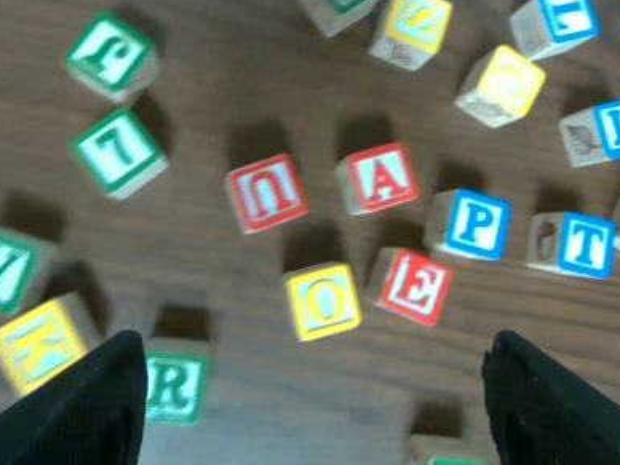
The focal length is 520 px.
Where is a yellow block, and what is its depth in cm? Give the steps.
Pixel: (320, 290)
Opposite edges: (316, 270), (332, 334)
Span in the image = √((332 − 316)² + (334 − 270)²) = 66 px
Real span ≈ 3.0 cm
Distance = focal length × real span / span in the image = 520 × 3.0 / 66 = 23.6 cm
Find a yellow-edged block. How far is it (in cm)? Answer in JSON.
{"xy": [50, 336], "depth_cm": 22.0}
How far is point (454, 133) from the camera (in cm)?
29.5
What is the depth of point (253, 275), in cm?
26.8
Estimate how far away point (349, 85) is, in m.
0.288
